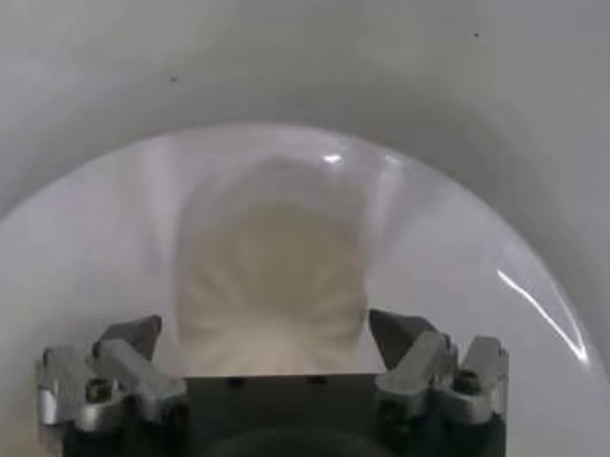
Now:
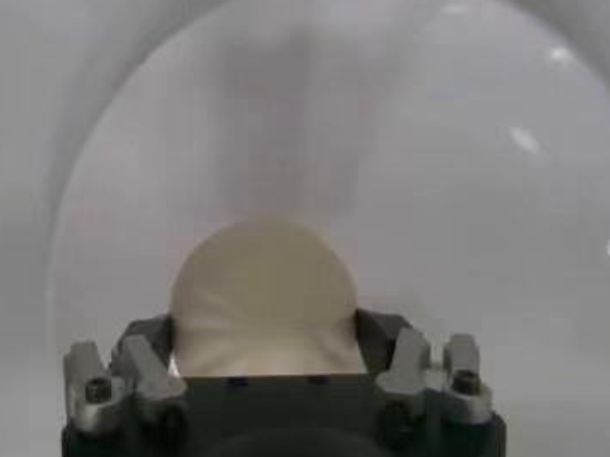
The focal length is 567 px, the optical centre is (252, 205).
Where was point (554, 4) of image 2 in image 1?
[496, 162]
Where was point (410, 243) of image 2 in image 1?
hidden
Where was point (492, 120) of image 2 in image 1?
[416, 297]
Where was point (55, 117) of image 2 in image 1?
out of view
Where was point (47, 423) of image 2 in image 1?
out of view
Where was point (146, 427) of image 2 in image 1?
on the gripper
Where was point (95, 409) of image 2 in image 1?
on the gripper
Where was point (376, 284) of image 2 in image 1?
out of view
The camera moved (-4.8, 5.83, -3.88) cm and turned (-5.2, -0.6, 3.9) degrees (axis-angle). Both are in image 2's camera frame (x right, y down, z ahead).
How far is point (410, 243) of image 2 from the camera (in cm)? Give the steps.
Same point in image 1: hidden, so can't triangulate
Depth by eye: about 30.1 cm
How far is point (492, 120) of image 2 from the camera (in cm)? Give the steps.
Same point in image 1: (416, 297)
Lens distortion: small
Without the rotation = (416, 297) rotated by (5.2, 0.6, -3.9) degrees = (425, 234)
Shift in y = 234 - 120 = 114 px
Pixels from centre = 234 - 205 = 29 px
Depth = (focal length * move down - pixels from centre * move ahead) / shift = (567 * 5.83 - 29 * (-3.88)) / 114 = (3305.61 - (-112.52)) / 114 = 3418.13 / 114 = 30.0 cm
